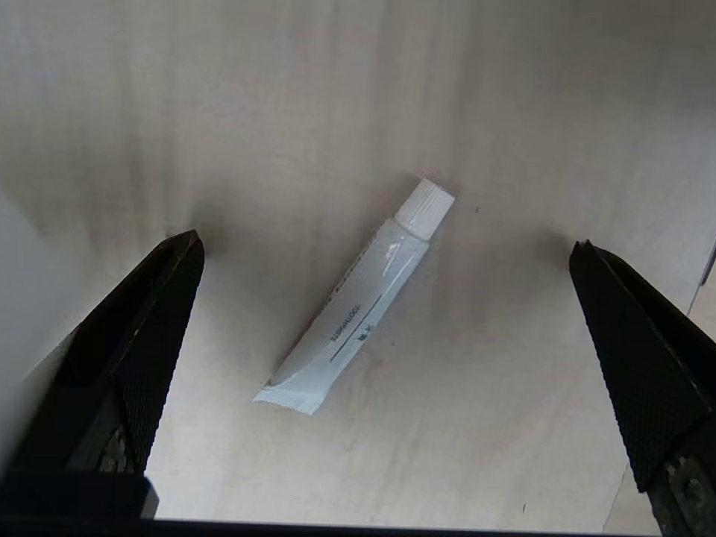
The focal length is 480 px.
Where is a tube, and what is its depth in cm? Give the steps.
Location: (359, 299)
Endpoints: (284, 406), (442, 188)
Size in pixels = √((442 - 284)² + (406 - 188)²) = 269 px
Actual size ≈ 7.8 cm
Distance = focal length × actual size / size in pixels = 480 × 7.8 / 269 = 13.9 cm
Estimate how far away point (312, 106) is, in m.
0.116
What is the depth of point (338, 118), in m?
0.117
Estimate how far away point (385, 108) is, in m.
0.116
